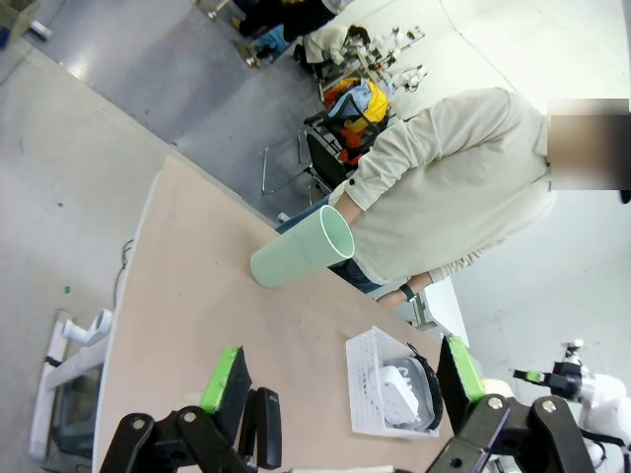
Estimate the camera's range to the spot at pixel (233, 105).
Answer:
256.5 centimetres
Which of the spot at pixel (354, 417) or the spot at pixel (125, 448) is the shorter distance from the camera?
Answer:
The spot at pixel (125, 448)
i need the depth for the spot at pixel (364, 210)
Answer:
83.2 centimetres
Estimate depth: the spot at pixel (205, 214).
Answer:
54.9 centimetres
Quick one: the spot at pixel (72, 304) nearer the lens than the spot at pixel (219, 452)? (Y/N)
Answer:
N
Now find how far the spot at pixel (72, 304) is from the spot at pixel (354, 417).
Answer:
105.1 centimetres
Distance of the spot at pixel (205, 214) relative to the spot at pixel (125, 448)?
Answer:
50.2 centimetres
